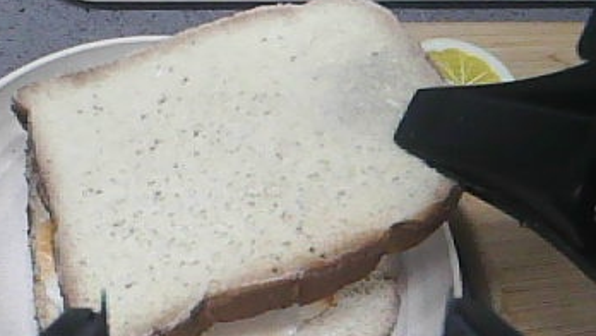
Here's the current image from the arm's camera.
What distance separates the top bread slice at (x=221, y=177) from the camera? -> The depth is 267 mm.
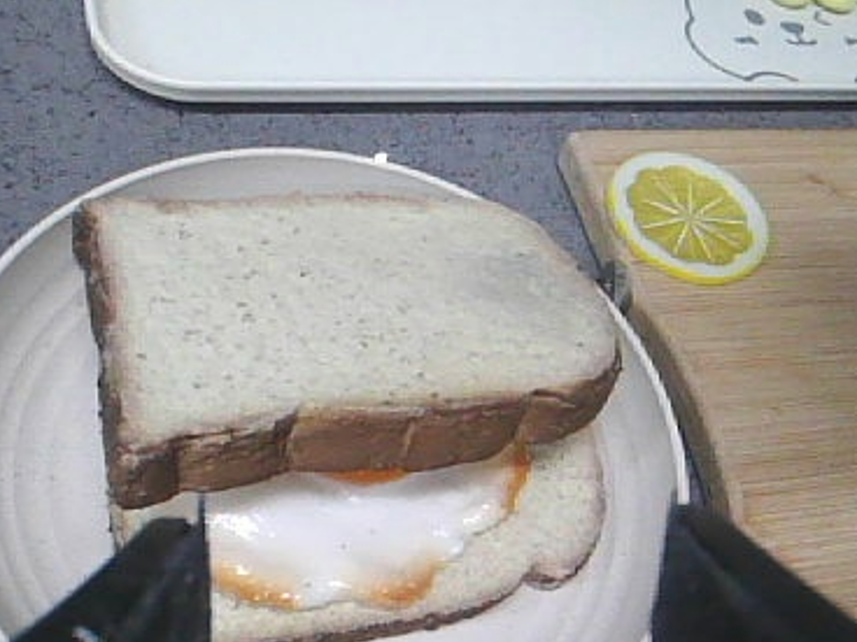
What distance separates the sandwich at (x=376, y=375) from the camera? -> The depth is 282 mm.
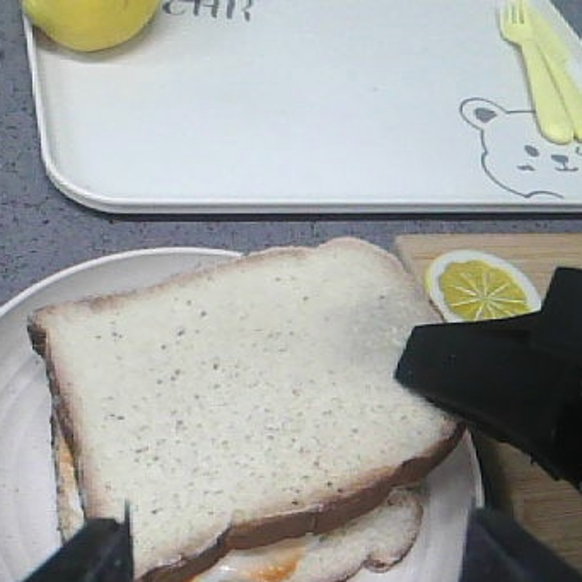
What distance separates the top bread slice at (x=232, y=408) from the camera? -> The depth is 279 mm.
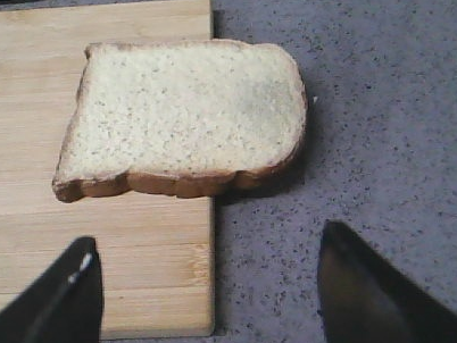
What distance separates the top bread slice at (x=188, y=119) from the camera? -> The depth is 321 mm.
